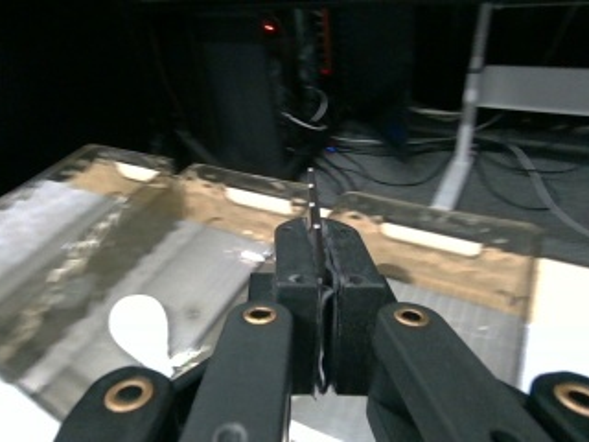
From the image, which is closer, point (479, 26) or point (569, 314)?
point (569, 314)

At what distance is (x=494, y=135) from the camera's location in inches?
69.36

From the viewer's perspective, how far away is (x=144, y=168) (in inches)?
19.46

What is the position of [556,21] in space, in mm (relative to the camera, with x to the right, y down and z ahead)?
(949, -725, 1498)

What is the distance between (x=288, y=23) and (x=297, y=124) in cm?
41.5

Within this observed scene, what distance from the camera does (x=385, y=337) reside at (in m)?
0.067

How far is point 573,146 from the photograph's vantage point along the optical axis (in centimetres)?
162.2

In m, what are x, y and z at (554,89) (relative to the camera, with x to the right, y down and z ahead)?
(0.877, -0.445, 1.395)

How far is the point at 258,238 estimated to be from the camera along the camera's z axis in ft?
1.446

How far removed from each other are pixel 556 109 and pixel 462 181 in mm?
375

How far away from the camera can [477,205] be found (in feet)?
4.738

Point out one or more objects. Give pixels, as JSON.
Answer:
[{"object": "thin utensil", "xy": [311, 201]}]

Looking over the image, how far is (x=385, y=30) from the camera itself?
138.9 cm

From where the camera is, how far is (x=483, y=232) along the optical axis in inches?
12.79

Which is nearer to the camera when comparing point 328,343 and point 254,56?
point 328,343

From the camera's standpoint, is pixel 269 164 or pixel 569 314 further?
pixel 269 164

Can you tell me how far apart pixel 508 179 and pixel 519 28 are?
57.3cm

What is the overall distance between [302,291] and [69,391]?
13.36 inches
